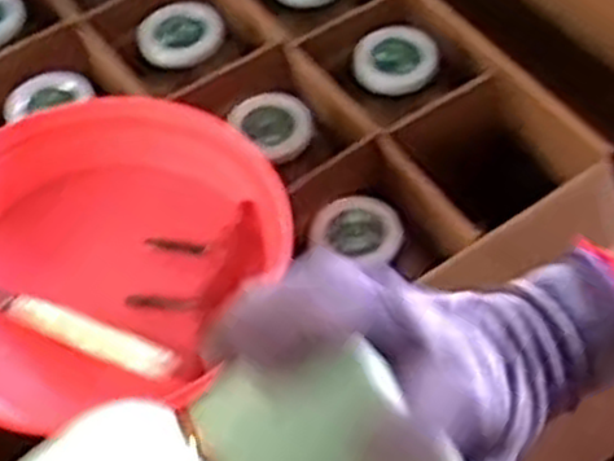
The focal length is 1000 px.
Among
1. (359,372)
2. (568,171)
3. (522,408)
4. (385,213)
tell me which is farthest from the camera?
(568,171)

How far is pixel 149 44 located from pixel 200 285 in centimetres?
23.1

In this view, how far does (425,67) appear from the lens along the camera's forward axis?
73.5 centimetres

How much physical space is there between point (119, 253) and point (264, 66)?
0.20 meters

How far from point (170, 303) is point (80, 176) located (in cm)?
10.7

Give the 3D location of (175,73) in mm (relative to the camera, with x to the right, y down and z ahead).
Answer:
(-97, -116, 770)

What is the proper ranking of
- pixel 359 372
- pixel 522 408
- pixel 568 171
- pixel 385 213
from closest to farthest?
pixel 359 372
pixel 522 408
pixel 385 213
pixel 568 171

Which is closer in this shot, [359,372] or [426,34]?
[359,372]

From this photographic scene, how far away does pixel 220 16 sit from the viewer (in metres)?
0.80

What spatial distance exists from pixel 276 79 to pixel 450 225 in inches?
7.57

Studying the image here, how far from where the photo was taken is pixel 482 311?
37.1 cm

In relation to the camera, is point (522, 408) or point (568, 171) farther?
point (568, 171)

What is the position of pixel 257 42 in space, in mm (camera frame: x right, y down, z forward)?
(-37, -143, 789)

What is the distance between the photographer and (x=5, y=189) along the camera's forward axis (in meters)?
0.66

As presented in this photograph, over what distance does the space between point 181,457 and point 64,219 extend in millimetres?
384

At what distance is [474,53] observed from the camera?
0.75m

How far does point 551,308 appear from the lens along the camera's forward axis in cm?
39.0

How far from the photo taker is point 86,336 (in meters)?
0.60

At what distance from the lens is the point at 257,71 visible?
2.546 feet

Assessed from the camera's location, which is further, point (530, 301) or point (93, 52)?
point (93, 52)

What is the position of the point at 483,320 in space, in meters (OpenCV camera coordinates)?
(0.065, 0.033, 0.366)

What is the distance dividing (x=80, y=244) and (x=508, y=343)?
36.9cm

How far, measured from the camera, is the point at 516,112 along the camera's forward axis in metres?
0.74
